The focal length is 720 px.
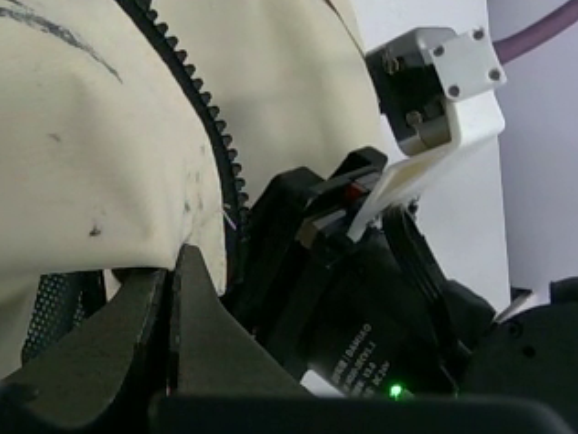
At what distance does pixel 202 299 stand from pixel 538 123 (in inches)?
28.05

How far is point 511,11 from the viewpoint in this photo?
749mm

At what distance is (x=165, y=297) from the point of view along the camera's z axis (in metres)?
0.113

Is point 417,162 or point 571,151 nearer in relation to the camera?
point 417,162

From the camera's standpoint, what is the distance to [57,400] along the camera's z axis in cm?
7.2

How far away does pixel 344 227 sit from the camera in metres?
0.260

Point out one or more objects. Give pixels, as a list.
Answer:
- zipper teeth (178,66)

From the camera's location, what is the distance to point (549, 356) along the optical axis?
19.2cm

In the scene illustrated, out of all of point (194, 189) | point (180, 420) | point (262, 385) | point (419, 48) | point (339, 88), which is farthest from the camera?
point (339, 88)

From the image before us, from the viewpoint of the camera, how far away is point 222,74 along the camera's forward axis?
0.381 m

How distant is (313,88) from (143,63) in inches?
11.37

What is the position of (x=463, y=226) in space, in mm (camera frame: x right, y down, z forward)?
(159, 7, 684)

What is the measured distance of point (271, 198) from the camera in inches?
10.21

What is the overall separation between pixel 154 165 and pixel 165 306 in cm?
3.2

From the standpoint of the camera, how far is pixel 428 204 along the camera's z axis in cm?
62.3

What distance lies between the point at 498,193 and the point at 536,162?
55mm

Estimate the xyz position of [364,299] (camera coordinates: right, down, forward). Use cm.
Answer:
(2.6, 2.9, 26.1)

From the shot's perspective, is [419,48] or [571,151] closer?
[419,48]
